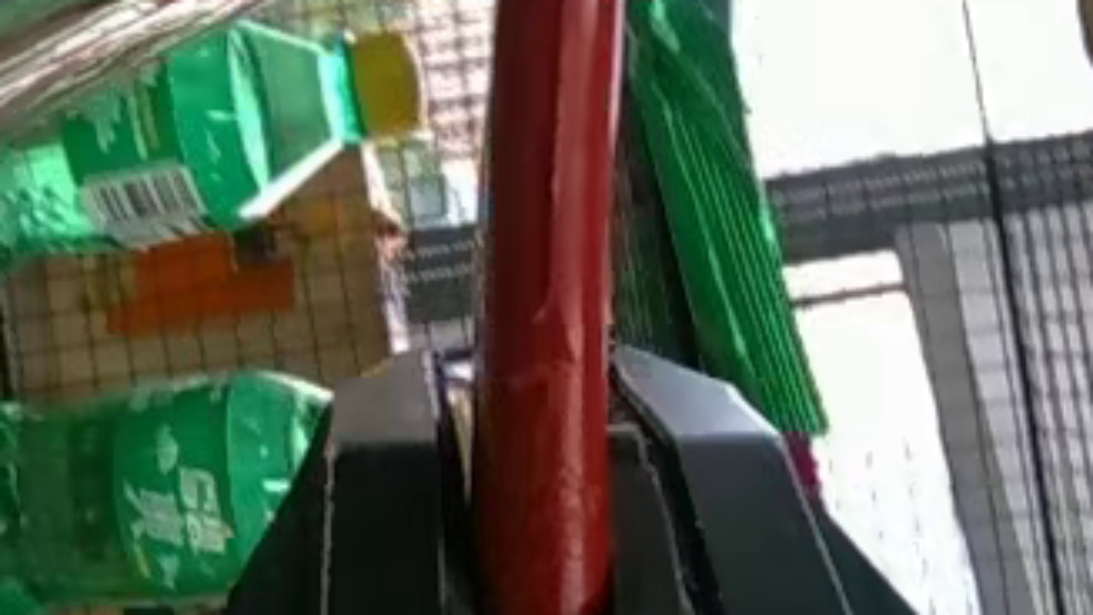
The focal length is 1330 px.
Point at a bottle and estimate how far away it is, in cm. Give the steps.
Location: (138, 496)
Endpoints: (92, 402), (119, 604)
Size in pixels = √((119 - 92)² + (604 - 402)²) = 204 px
True size ≈ 5.3 cm
Distance from the camera = focal length · true size / size in pixels = 1330 · 5.3 / 204 = 34.6 cm
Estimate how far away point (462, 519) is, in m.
0.075
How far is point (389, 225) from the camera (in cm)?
48.0
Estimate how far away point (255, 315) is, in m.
0.468
